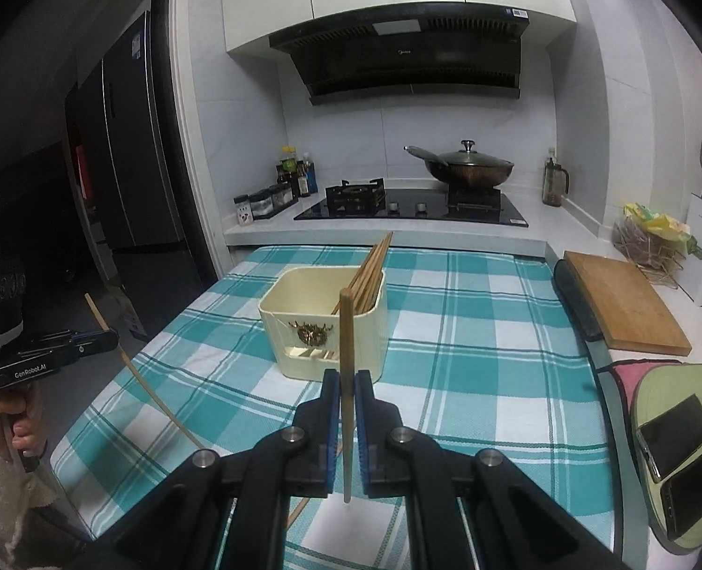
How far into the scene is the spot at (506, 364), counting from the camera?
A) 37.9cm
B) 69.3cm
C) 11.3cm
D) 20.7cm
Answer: A
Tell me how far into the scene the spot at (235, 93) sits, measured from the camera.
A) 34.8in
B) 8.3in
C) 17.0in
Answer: A
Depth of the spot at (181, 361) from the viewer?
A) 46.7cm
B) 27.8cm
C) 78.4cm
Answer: A
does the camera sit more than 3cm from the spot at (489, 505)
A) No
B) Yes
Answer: B
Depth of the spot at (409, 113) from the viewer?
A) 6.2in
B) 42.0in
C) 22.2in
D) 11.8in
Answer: B
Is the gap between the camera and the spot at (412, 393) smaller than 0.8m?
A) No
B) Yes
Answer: B
